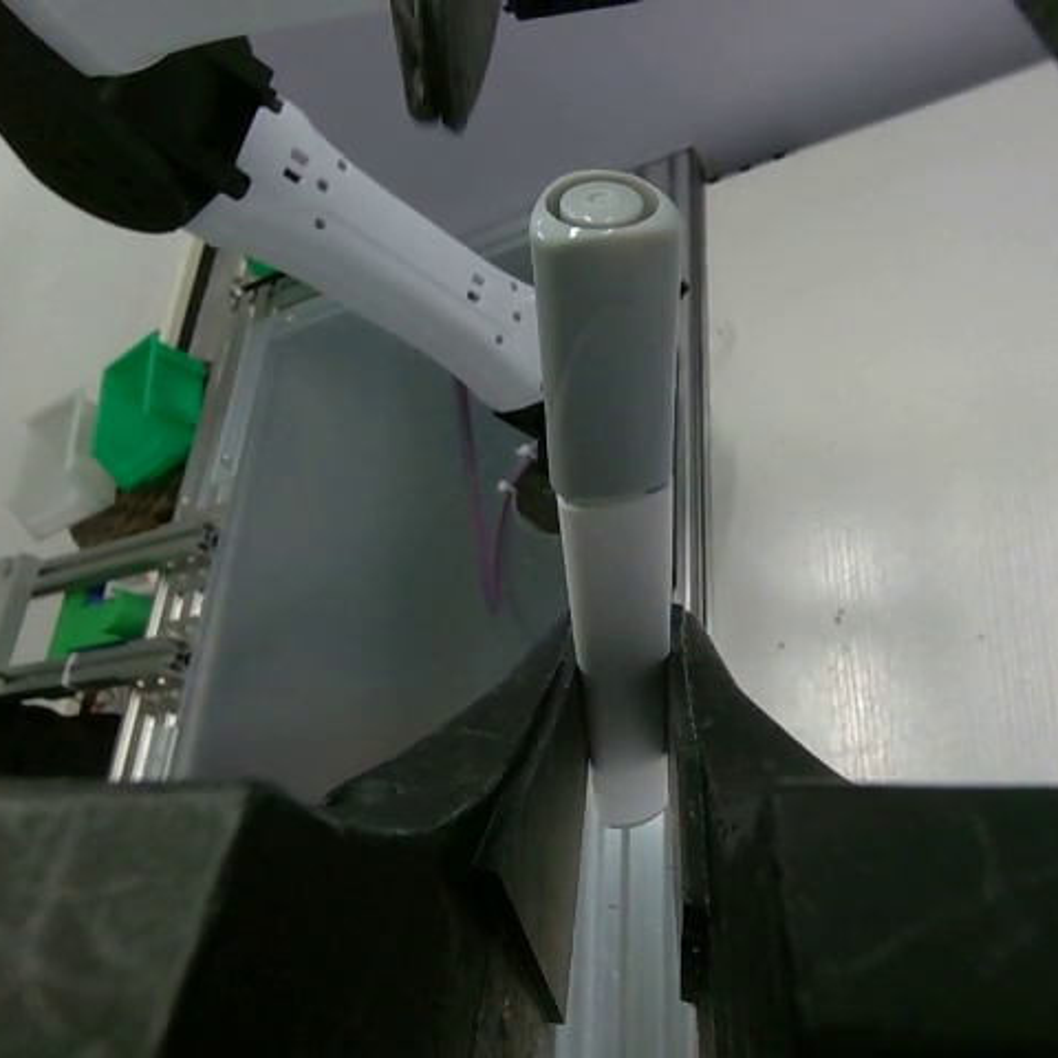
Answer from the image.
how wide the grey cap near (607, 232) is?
1.2 centimetres
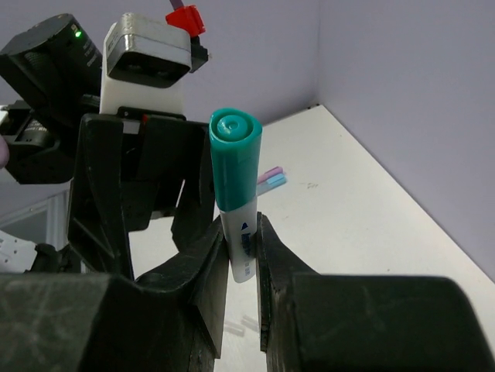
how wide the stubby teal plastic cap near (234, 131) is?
1.1 centimetres
